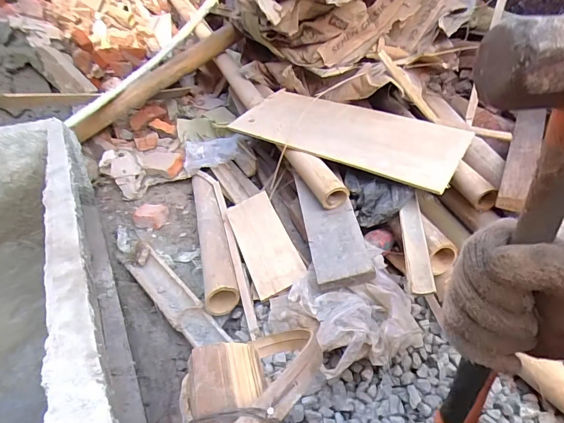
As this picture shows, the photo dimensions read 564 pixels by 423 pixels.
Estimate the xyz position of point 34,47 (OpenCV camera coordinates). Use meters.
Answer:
(-0.860, -0.568, 1.347)

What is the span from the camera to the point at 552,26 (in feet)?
0.582

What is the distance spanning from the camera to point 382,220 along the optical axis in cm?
84.2

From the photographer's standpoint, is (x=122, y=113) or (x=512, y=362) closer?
(x=512, y=362)

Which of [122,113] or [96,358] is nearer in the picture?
[96,358]

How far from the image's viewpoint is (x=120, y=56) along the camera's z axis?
1.571m

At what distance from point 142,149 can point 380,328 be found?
44.58 inches

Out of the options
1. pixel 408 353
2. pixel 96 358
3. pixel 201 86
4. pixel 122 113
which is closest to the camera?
pixel 96 358

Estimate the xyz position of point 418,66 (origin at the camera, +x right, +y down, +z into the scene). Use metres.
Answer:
(0.349, -0.373, 0.996)

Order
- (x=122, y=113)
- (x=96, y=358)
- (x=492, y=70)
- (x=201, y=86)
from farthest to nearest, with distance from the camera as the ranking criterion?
(x=201, y=86)
(x=122, y=113)
(x=96, y=358)
(x=492, y=70)

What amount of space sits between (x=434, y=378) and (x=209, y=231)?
0.585 metres

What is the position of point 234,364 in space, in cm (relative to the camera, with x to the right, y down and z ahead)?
(-3.7, 11.9, 30.3)

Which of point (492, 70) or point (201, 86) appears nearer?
point (492, 70)

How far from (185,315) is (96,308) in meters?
0.171

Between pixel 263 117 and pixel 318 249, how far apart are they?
1.385 feet

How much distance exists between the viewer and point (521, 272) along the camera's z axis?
0.235 m

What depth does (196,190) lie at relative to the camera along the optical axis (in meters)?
1.202

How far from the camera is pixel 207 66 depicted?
149.4cm

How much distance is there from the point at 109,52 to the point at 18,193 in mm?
847

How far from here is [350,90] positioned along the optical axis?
1.016 metres

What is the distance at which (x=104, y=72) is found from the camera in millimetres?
1475

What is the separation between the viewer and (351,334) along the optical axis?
68.2cm

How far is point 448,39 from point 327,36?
14.25 inches
